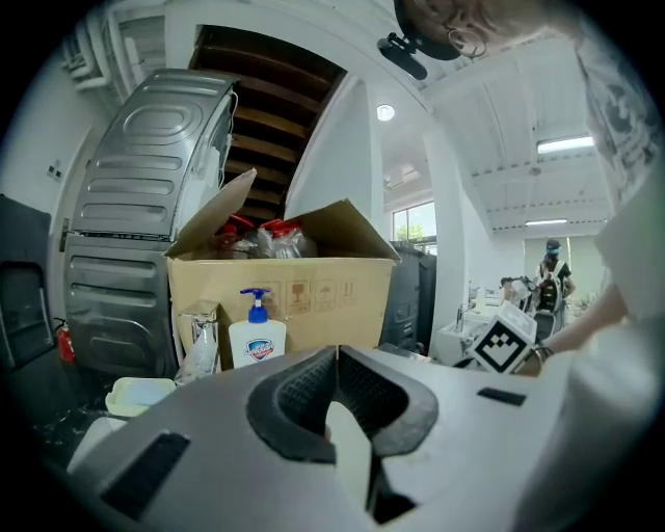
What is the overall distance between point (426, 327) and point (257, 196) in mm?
2251

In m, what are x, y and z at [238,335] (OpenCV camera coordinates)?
(-0.140, 0.102, 0.199)

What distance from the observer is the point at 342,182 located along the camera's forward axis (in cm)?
99.0

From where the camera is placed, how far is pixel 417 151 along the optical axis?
1.981 metres

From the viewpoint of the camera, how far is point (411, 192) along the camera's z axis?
330.6 cm

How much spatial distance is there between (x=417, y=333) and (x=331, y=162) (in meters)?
1.569

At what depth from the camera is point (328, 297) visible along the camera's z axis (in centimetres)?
33.7

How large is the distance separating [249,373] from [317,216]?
432mm

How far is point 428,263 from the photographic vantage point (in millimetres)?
1338

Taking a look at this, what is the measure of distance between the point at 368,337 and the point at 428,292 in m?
1.176

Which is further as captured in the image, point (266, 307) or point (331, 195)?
point (331, 195)

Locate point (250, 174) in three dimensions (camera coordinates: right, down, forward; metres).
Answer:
(-0.163, -0.181, 0.261)

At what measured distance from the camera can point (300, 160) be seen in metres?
1.432

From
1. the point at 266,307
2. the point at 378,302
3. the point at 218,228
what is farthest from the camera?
the point at 218,228

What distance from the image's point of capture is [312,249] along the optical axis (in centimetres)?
62.4

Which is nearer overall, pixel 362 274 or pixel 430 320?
pixel 362 274

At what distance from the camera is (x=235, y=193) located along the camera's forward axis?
11.41 inches

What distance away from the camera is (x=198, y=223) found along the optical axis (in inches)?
9.29

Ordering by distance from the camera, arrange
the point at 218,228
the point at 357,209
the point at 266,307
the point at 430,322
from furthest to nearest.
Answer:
the point at 430,322, the point at 218,228, the point at 357,209, the point at 266,307

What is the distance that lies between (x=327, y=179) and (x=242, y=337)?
1257 millimetres

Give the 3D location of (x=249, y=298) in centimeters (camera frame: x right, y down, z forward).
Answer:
(-14.9, 5.9, 25.6)

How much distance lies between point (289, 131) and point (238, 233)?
1243 mm

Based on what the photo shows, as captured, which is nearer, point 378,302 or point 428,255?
point 378,302
